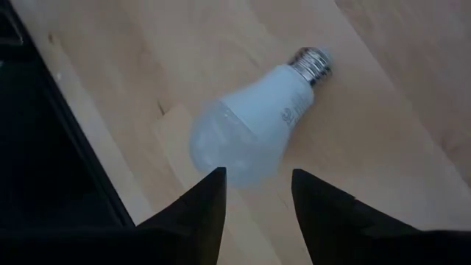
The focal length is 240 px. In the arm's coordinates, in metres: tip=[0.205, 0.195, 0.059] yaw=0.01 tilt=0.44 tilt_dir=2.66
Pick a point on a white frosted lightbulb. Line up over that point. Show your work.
White frosted lightbulb: at (246, 132)
Going straight down, the gripper lands at: (273, 162)
Gap right in the picture ≈ -0.012 m
Gap up in the picture ≈ 0.017 m
Picture right, in the arm's axes = (cos(yaw), sin(yaw)) = (cos(0.01), sin(0.01)) = (1.000, 0.010)
Picture up, in the arm's axes = (-sin(yaw), cos(yaw)) = (-0.010, 1.000)
Move = gap right × picture right + gap up × picture up = -0.012 × (1.000, 0.010) + 0.017 × (-0.010, 1.000) = (-0.012, 0.017) m
Goal = tip + move = (0.205, 0.195) + (-0.012, 0.017) = (0.193, 0.212) m
Length of the move = √((-0.012)² + 0.017²) = 0.021 m
Already lined up (within 0.02 m)? 0.021 ≥ 0.02, so no
